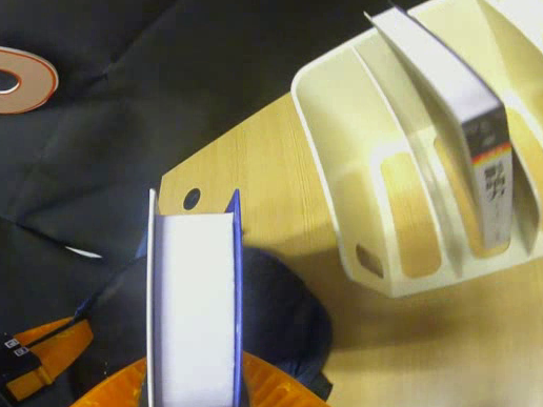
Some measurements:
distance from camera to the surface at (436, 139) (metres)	0.417
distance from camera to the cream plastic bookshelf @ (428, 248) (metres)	0.378
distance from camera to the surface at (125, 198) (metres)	0.924
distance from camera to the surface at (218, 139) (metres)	0.789
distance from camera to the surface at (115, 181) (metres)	0.848
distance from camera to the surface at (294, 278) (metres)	0.450
